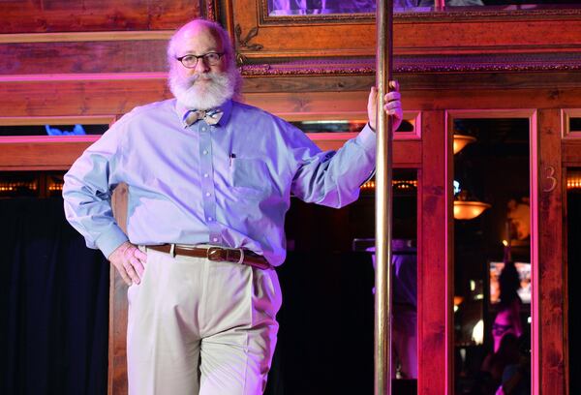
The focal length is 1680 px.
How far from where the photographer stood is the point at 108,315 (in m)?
8.57

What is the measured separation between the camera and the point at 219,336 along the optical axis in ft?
16.5

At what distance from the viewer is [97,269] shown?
8.77 m

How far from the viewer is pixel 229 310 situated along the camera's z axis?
4980mm

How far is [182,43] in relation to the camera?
540cm

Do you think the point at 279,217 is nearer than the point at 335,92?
Yes

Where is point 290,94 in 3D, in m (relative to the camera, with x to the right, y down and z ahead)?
(0.00, -0.52, 8.41)

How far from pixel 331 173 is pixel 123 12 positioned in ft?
11.4

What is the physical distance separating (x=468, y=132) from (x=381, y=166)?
4.12m

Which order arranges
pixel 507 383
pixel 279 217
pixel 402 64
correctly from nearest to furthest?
pixel 279 217 → pixel 402 64 → pixel 507 383

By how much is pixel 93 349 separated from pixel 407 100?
2.05 metres

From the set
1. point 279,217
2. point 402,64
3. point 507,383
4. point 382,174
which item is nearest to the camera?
point 382,174

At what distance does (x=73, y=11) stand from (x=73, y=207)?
3309 millimetres

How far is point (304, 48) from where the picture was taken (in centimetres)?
821

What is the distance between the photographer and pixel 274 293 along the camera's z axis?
17.1 ft

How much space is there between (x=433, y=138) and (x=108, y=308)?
187 centimetres

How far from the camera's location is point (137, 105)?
8.52m

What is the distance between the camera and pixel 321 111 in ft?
27.5

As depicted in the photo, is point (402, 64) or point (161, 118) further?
point (402, 64)

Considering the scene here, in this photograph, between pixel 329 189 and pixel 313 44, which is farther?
pixel 313 44

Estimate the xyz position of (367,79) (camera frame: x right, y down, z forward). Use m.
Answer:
(0.38, -0.58, 8.34)

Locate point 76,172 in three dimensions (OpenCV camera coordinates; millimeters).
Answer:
(-699, -80, 5469)

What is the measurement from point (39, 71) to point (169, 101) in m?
3.14
